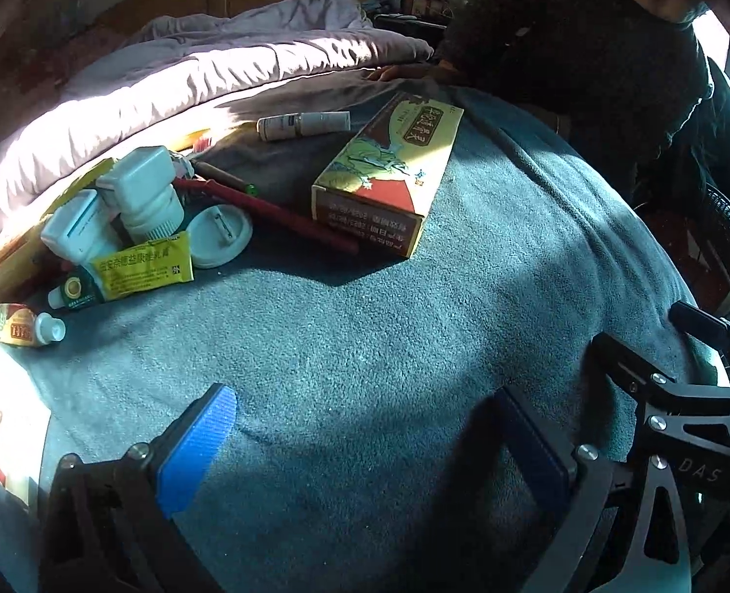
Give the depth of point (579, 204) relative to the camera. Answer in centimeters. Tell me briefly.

The distance from the camera to point (579, 204) is 18.9 centimeters.

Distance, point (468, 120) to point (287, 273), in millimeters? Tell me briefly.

Point (468, 120) and point (287, 273) are 245 millimeters apart.

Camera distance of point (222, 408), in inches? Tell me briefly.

The range from the camera to point (222, 408) is 3.9 inches.

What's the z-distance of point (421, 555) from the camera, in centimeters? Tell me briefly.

Point (421, 555) sits 8.1 centimeters from the camera.

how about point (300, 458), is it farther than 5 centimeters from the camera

yes

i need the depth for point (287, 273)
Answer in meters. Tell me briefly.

Seen from the camera, point (287, 273) lies at a depth of 0.146 meters.

